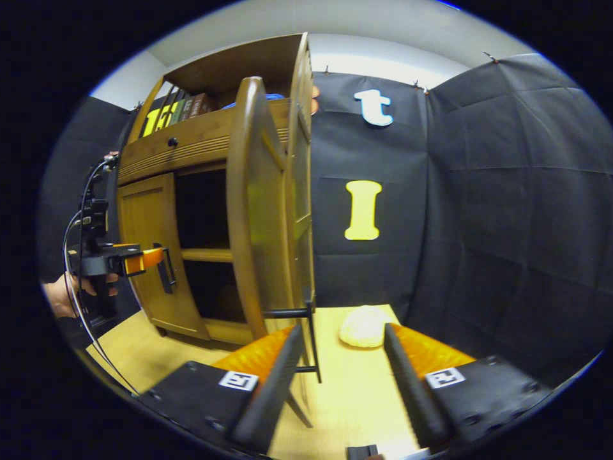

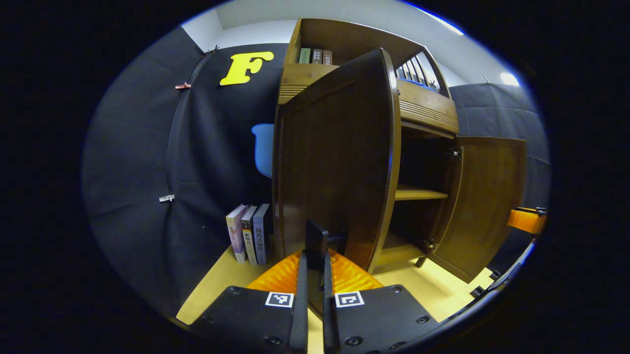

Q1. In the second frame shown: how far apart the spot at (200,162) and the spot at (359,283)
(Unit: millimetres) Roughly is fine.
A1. 917

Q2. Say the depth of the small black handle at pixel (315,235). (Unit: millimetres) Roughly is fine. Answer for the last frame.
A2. 117

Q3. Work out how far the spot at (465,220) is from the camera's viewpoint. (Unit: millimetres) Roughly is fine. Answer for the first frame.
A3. 657

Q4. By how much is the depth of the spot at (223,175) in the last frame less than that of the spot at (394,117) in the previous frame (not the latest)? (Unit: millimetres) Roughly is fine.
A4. 126

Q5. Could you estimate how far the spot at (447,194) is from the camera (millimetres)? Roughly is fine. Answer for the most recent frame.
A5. 397

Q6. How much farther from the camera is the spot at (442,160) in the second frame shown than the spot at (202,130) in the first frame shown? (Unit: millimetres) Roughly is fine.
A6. 61

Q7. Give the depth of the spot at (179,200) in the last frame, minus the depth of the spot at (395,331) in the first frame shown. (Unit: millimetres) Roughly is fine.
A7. 548

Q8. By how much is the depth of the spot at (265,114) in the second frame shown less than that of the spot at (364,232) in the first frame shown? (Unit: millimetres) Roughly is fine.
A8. 250

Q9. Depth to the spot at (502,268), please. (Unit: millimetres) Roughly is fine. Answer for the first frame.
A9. 453

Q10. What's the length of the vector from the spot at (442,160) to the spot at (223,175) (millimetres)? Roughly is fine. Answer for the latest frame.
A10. 999

